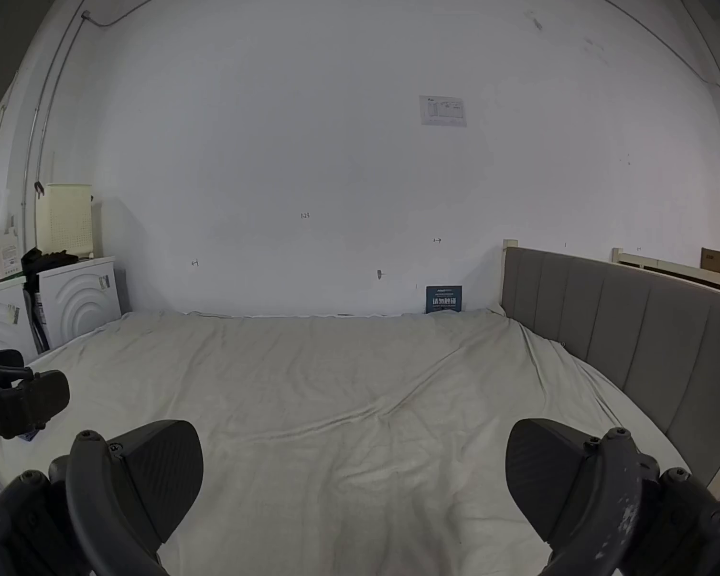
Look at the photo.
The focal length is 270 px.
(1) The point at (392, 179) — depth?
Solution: The point at (392, 179) sits about 116.0 centimetres away.
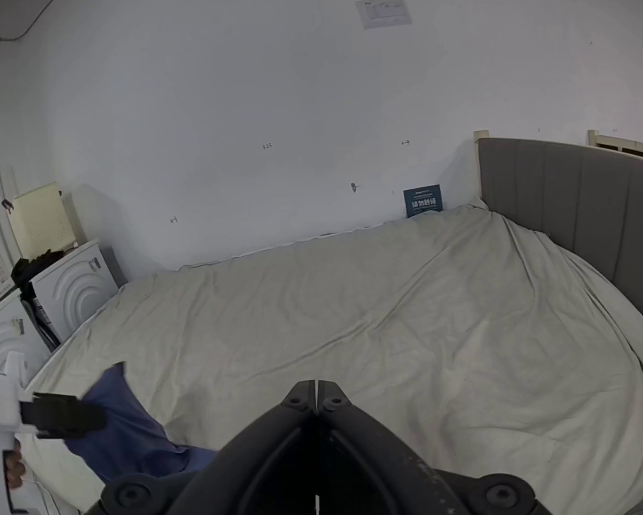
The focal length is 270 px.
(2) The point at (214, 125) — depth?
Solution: The point at (214, 125) sits about 111.2 centimetres away.
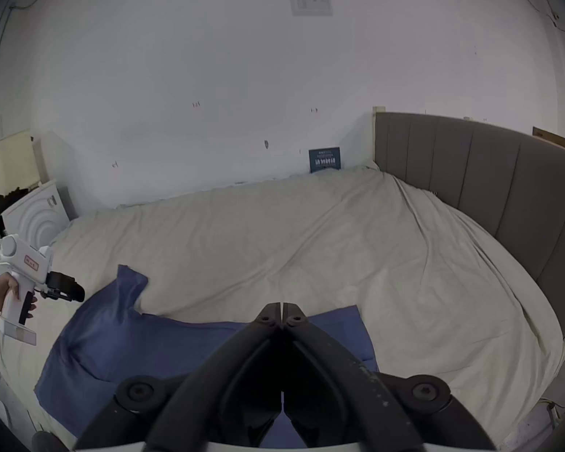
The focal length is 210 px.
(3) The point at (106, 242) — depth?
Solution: The point at (106, 242) sits about 62.2 centimetres away.
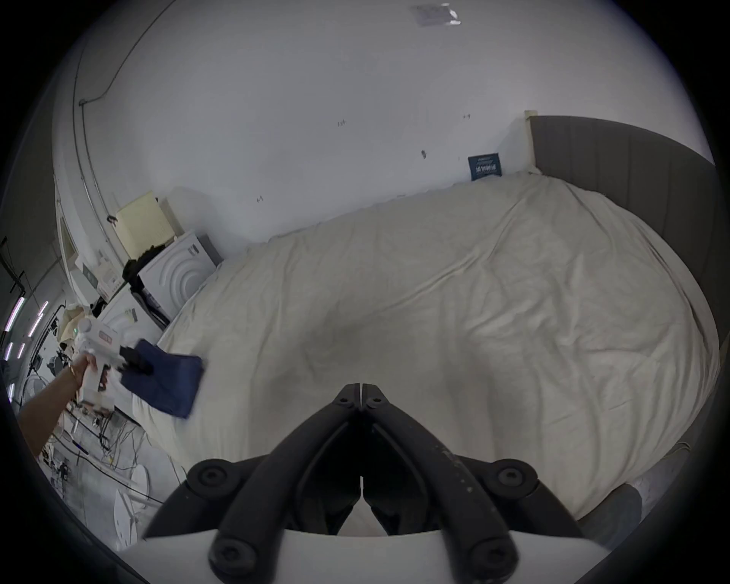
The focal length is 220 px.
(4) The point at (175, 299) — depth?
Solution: The point at (175, 299) sits about 99.9 centimetres away.
